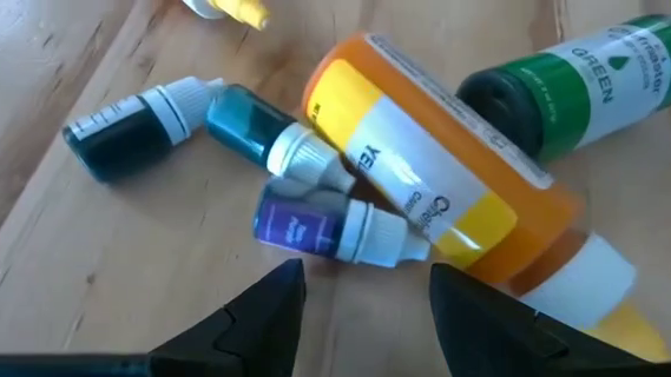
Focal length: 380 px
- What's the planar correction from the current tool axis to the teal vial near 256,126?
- Left by 3.4 cm; up by 4.1 cm.
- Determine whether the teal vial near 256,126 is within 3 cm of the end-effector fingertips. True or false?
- False.
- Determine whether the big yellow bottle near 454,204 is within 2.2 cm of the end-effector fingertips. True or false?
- False.
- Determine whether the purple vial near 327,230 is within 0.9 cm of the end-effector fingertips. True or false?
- False.
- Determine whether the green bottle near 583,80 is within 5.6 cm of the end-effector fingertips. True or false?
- False.
